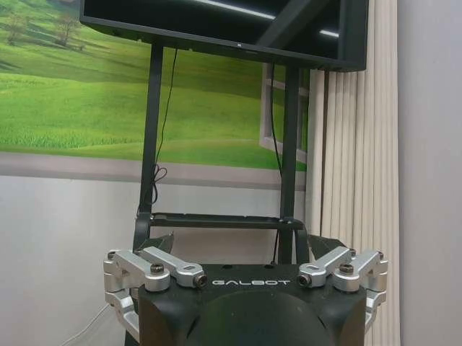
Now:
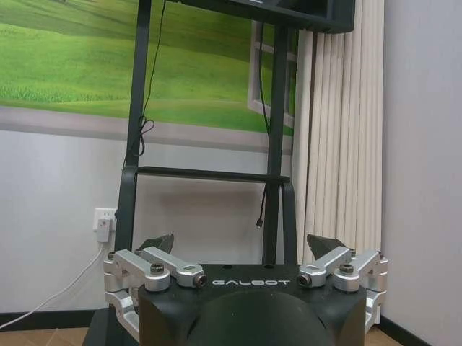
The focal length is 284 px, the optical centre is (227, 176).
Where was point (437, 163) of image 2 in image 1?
[457, 206]
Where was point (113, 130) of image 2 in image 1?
[127, 173]
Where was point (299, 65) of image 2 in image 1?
[311, 101]
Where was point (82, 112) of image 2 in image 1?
[97, 156]
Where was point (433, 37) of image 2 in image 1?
[449, 76]
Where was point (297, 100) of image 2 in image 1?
[310, 137]
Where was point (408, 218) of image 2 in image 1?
[427, 259]
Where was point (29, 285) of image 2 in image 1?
[46, 327]
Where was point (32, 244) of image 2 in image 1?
[50, 286]
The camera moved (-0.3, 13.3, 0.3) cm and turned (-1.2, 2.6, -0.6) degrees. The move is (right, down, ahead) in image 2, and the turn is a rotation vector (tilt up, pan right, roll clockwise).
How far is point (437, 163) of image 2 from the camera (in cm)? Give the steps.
Same point in image 1: (457, 206)
Lens distortion: small
Corrected for the turn = (457, 206) rotated by (1.2, -2.6, 0.6) degrees = (436, 201)
Disparity in y = 201 - 163 = 38 px
Pixels from centre = 201 - 176 = 25 px
Depth = (focal length · move down - pixels from centre · move ahead) / disparity = (284 · 13.3 - 25 · 0.3) / 38 = (3777.2 - 7.5) / 38 = 3769.7 / 38 = 99.2 cm
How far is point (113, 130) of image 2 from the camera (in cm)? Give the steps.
Same point in image 1: (127, 173)
Lens distortion: small
Corrected for the turn = (127, 173) rotated by (1.2, -2.6, 0.6) degrees = (112, 166)
Disparity in y = 166 - 130 = 36 px
Pixels from centre = 166 - 176 = -10 px
Depth = (focal length · move down - pixels from centre · move ahead) / disparity = (284 · 13.3 - (-10) · 0.3) / 36 = (3777.2 - (-3)) / 36 = 3780.2 / 36 = 105.0 cm
